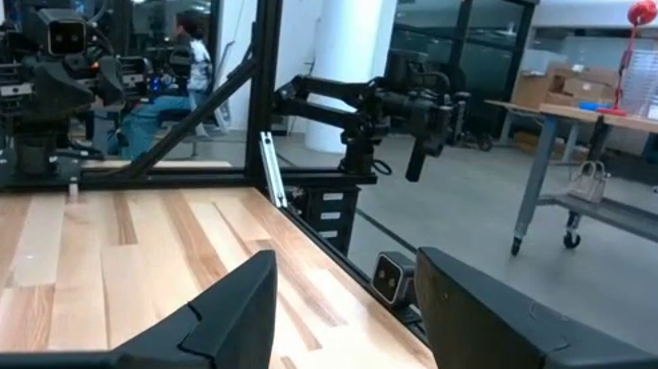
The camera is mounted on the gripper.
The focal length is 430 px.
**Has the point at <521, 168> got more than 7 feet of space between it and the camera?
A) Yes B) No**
A

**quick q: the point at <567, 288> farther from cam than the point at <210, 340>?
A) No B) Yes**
B

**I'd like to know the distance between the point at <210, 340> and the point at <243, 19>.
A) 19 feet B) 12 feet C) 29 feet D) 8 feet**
B

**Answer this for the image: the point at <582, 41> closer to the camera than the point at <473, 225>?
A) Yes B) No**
B

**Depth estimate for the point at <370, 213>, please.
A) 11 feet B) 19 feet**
A

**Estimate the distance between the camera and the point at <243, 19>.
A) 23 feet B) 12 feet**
B

